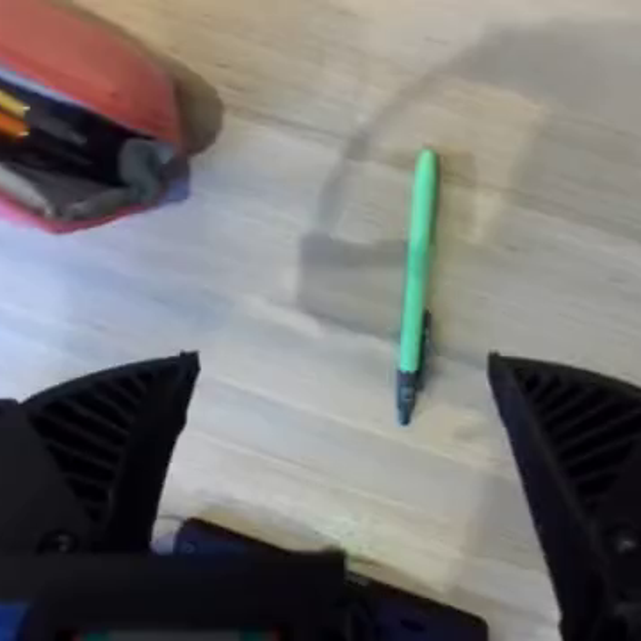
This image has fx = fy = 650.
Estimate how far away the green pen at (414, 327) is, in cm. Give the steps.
Actual size ≈ 14.7 cm
Opposite edges: (407, 425), (429, 150)
Size in the image = √((429 − 407)² + (425 − 150)²) = 276 px
Depth = focal length × actual size ÷ size in the image = 650 × 14.7 ÷ 276 = 34.6 cm
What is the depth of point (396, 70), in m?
0.31
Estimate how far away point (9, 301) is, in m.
0.39
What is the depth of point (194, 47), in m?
0.32
